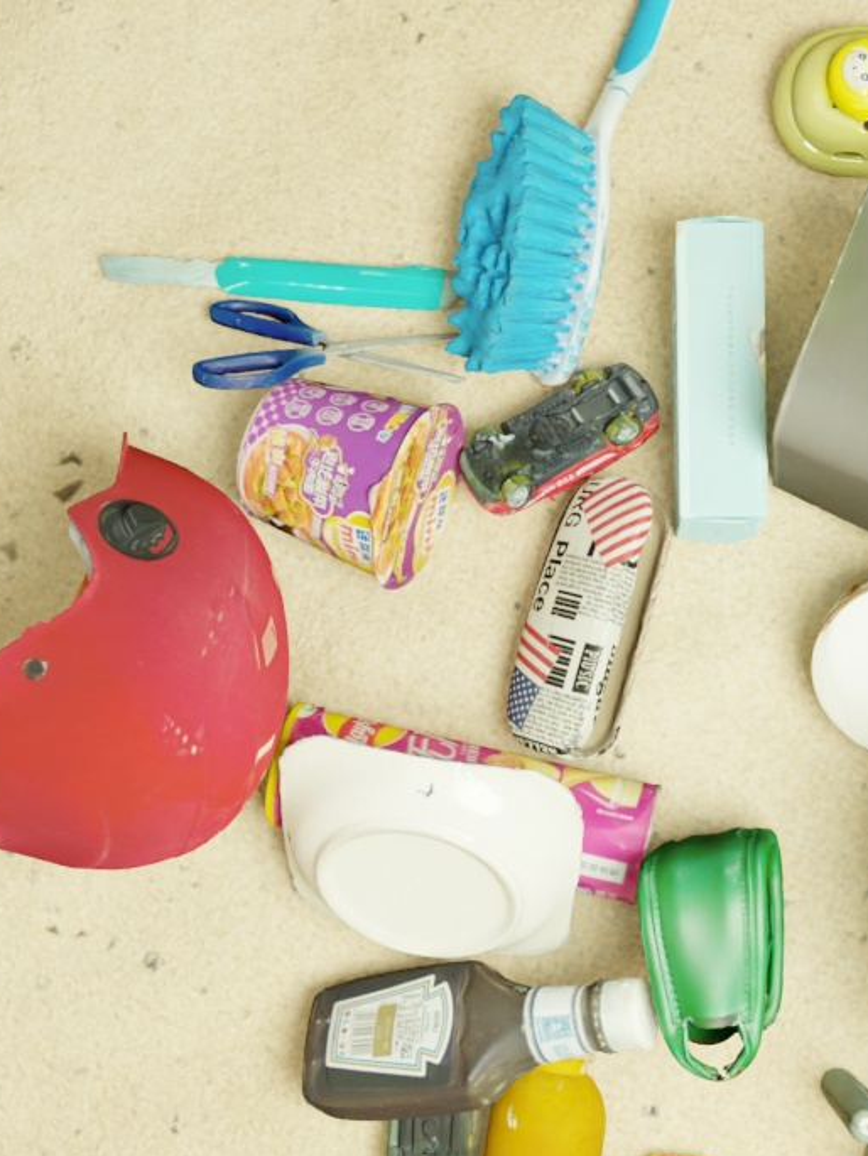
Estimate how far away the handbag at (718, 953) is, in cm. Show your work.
Opposite edges: (712, 832), (712, 1079)
Physical size: about 13.2 cm
Size in the image = 1079 - 832 = 247 px
Focal length: about 1550 px
Distance from the camera = focal length * physical size / size in the image = 1550 * 13.2 / 247 = 82.8 cm
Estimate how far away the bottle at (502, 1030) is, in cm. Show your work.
Opposite edges: (304, 1062), (653, 1005)
Physical size: about 18.9 cm
Size in the image = sqrt((653 - 304)^2 + (1062 - 1005)^2) = 354 px
Distance from the camera = focal length * physical size / size in the image = 1550 * 18.9 / 354 = 82.8 cm
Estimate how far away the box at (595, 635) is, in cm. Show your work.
Opposite edges: (624, 479), (547, 755)
Physical size: about 16.1 cm
Size in the image = sqrt((624 - 547)^2 + (755 - 479)^2) = 287 px
Distance from the camera = focal length * physical size / size in the image = 1550 * 16.1 / 287 = 87.0 cm
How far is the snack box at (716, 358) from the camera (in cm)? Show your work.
Opposite edges: (718, 216), (722, 543)
Physical size: about 18.7 cm
Size in the image = sqrt((722 - 718)^2 + (543 - 216)^2) = 327 px
Distance from the camera = focal length * physical size / size in the image = 1550 * 18.7 / 327 = 88.6 cm
